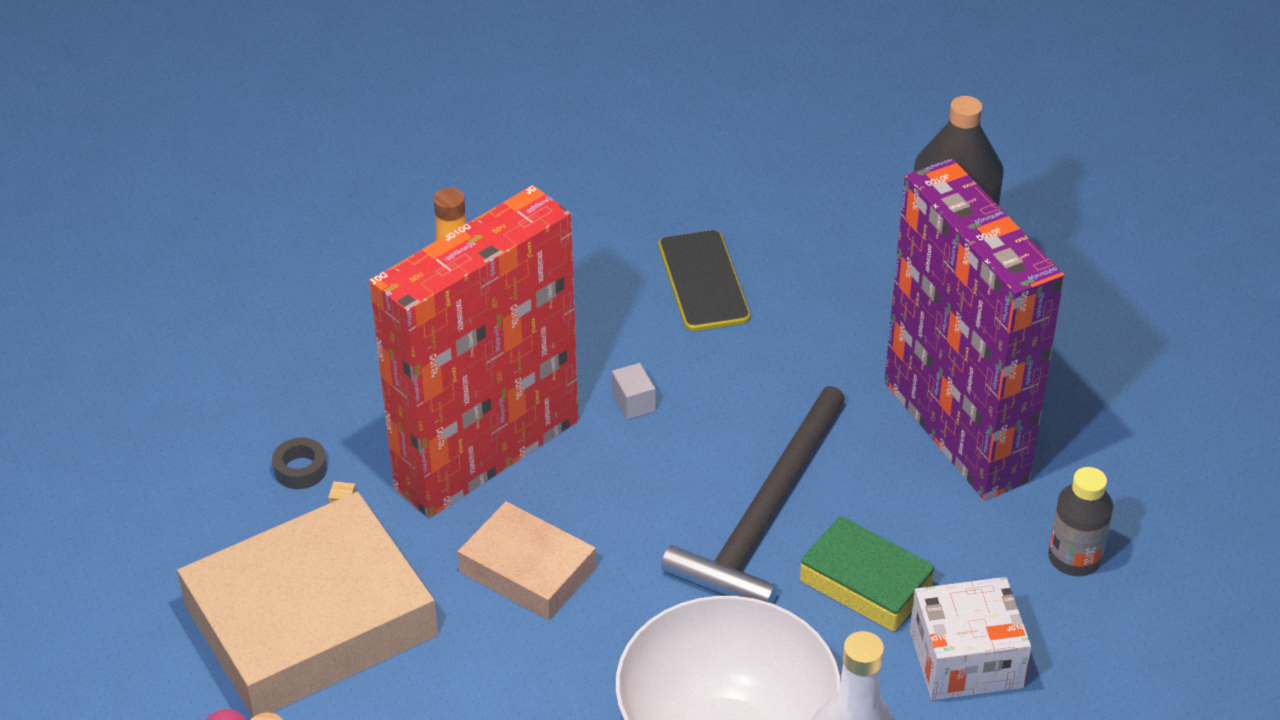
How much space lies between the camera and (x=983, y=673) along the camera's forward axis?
208.3 cm

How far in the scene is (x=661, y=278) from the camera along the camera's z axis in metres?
2.505

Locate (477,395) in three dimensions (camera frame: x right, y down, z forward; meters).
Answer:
(-0.156, 0.034, 2.204)

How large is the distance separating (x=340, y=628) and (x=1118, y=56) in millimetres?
1253

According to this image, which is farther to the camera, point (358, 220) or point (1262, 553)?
point (358, 220)

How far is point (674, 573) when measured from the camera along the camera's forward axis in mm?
2194

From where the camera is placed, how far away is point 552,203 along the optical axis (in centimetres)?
216.2

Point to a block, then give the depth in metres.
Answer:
[633,391], 2.333 metres

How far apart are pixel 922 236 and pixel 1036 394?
18.6 cm

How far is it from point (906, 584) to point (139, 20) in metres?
1.275

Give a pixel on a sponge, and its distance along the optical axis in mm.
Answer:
[865,572], 2166 mm

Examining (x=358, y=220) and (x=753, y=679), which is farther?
(x=358, y=220)

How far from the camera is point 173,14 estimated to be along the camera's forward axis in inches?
112.30

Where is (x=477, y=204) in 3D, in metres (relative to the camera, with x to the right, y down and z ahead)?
(-0.183, -0.175, 2.594)

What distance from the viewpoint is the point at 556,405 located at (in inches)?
90.86

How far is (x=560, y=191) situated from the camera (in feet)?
8.561

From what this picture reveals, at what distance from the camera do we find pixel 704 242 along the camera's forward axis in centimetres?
253.4

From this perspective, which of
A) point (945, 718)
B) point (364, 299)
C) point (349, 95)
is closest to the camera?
point (945, 718)

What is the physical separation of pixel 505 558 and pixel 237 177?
68.5 centimetres
